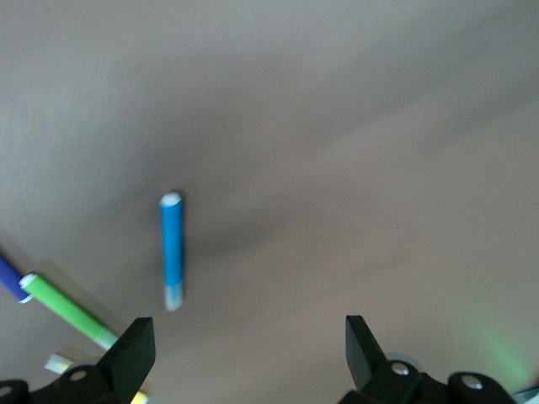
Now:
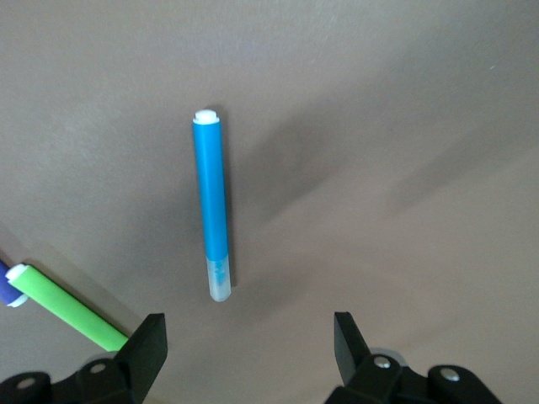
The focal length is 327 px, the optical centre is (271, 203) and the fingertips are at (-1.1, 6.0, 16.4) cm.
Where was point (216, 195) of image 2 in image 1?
[174, 248]
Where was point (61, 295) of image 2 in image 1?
[58, 297]
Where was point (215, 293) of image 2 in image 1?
[169, 305]
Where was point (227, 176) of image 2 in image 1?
[184, 234]
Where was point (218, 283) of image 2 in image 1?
[172, 298]
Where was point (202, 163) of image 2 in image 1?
[165, 231]
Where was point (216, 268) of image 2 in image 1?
[171, 289]
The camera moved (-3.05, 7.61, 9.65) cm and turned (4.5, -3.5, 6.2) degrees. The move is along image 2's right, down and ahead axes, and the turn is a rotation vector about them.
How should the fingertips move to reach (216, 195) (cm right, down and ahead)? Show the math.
Same point in image 1: (174, 248)
Lens distortion: small
With the camera's turn undone = (174, 248) rotated by (-4.5, 3.5, -6.2) degrees = (201, 283)
Shift in y = 283 - 195 = 88 px
Pixels from centre = 283 - 203 = 80 px
Depth = (focal length * move down - pixels from centre * move ahead) / shift = (327 * 7.61 - 80 * 9.65) / 88 = (2488.47 - 772) / 88 = 1716.47 / 88 = 19.5 cm
Right of the camera = (x - centre x) * depth / focal length = (216 - 271) * 19.5 / 327 = -3.3 cm
Down from the camera = (y - centre y) * depth / focal length = (195 - 203) * 19.5 / 327 = -0.5 cm
From the fingertips = (right, down, depth) - fingertips = (-3.3, -0.5, 19.5) - (-1.1, 6.0, 16.4) = (-2.2, -6.5, 3.1) cm
Would the fingertips close on that exact spot? no
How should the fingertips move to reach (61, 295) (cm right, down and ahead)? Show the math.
Same point in image 1: (58, 297)
Lens distortion: small
With the camera's turn undone = (58, 297) rotated by (-4.5, 3.5, -6.2) degrees = (92, 343)
Shift in y = 343 - 295 = 48 px
Pixels from centre = 343 - 203 = 140 px
Depth = (focal length * move down - pixels from centre * move ahead) / shift = (327 * 7.61 - 140 * 9.65) / 48 = (2488.47 - 1351) / 48 = 1137.47 / 48 = 23.7 cm
Right of the camera: about -15.4 cm
Down from the camera: about 6.8 cm
From the fingertips = (right, down, depth) - fingertips = (-15.4, 6.8, 23.7) - (-1.1, 6.0, 16.4) = (-14.3, 0.8, 7.3) cm
Would the fingertips close on that exact spot? no
